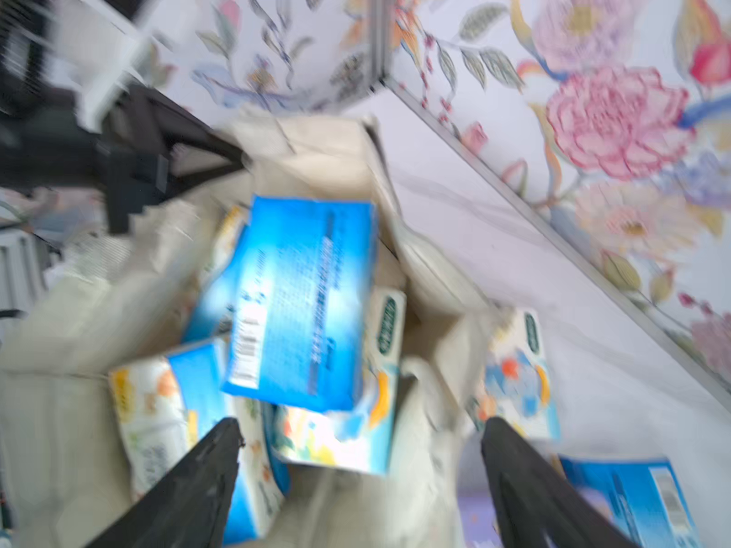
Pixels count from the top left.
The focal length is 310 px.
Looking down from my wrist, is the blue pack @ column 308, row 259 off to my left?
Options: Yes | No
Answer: Yes
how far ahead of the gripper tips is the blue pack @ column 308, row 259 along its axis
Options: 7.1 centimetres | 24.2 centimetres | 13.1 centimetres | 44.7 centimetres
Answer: 13.1 centimetres
